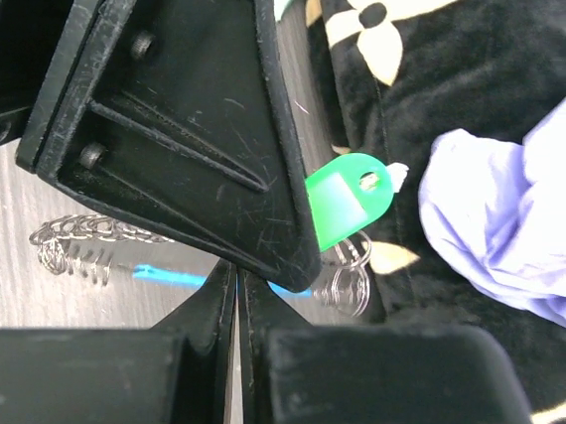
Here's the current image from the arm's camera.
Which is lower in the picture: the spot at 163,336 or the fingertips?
the spot at 163,336
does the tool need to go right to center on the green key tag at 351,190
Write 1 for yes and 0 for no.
1
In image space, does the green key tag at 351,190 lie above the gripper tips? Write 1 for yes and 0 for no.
1
